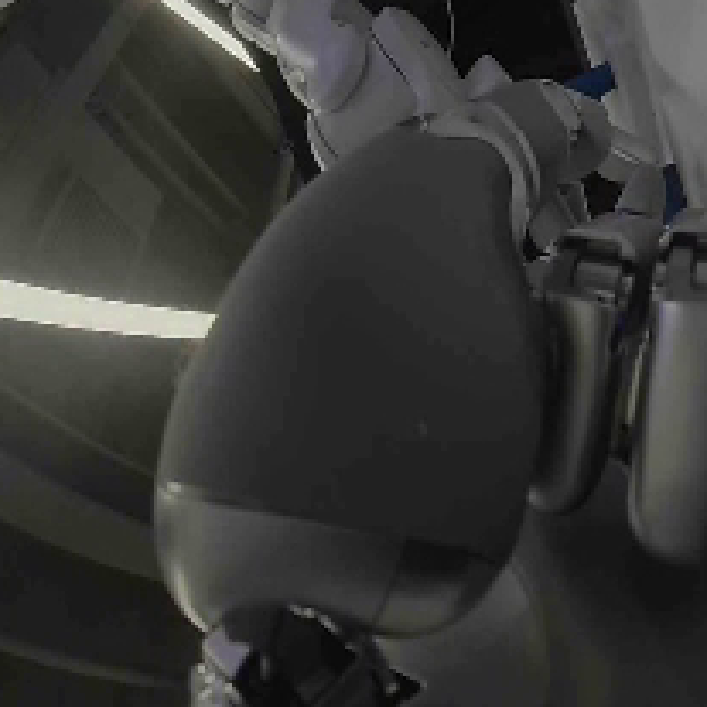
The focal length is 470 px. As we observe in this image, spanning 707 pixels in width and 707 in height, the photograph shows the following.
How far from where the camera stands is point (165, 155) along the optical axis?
254.7 centimetres

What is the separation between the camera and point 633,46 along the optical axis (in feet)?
0.674

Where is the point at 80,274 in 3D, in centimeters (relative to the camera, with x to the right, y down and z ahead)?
(-137.9, -21.8, 220.6)

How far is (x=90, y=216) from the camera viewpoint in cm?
226.7

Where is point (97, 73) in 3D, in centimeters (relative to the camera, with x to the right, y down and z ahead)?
(-145.1, -105.4, 218.7)

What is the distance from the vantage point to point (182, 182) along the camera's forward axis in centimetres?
262.0

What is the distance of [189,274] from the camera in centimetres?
266.2

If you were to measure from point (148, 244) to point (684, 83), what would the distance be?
2.707 meters

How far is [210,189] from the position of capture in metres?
2.758

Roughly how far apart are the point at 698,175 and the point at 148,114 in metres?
2.837

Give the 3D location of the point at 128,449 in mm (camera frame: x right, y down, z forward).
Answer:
(-1050, 399, 2149)

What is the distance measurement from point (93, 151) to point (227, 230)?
0.875m

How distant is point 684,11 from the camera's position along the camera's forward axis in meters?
0.096

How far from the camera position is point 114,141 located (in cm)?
232.9

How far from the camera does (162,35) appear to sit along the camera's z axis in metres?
2.469
